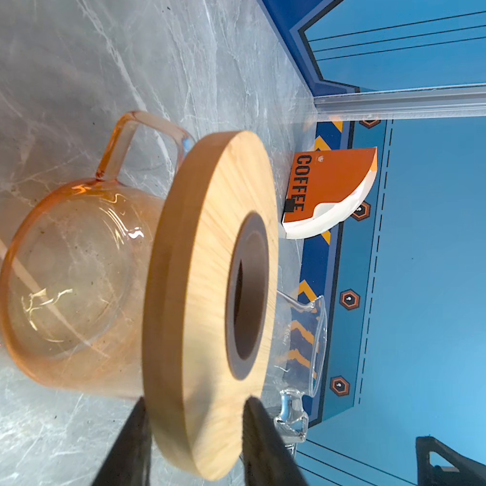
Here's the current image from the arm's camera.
In the gripper frame, how far must I translate up or down so I'm aligned with the wooden disc at 209,300? In cm, please. Digits only. Count up as positive.
Answer: +3.1
Could you tell me how far to the left or right the wooden disc at 209,300 is from the fingers? In cm, please. Digits only. Count right as positive.
Answer: +0.4
In gripper-forward terms, how far away is the wooden disc at 209,300 from the tips? In cm, please. Digits only.
Answer: 1.2
